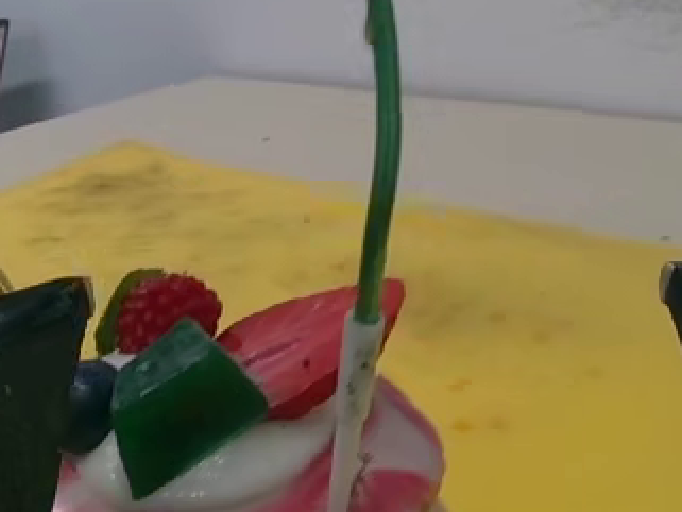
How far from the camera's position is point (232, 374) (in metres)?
0.123

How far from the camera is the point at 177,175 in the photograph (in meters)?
0.520

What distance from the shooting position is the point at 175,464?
120 millimetres

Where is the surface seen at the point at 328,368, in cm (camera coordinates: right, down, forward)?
(-0.2, 1.7, 12.9)

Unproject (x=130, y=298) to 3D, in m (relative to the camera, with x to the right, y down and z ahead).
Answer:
(-0.037, 0.007, 0.146)

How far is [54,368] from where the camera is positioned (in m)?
0.090

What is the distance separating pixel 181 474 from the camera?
0.393 feet

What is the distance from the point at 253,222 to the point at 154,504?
321 mm

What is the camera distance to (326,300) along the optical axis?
14.2 cm

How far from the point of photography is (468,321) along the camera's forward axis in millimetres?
318

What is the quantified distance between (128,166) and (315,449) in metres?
0.447

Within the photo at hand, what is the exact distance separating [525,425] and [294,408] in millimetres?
146

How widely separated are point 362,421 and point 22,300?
0.052 metres

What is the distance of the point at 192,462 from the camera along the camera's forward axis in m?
0.121

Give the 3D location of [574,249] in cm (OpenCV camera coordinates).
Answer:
(10.4, -0.3, 37.2)

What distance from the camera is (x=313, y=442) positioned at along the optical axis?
0.124 meters
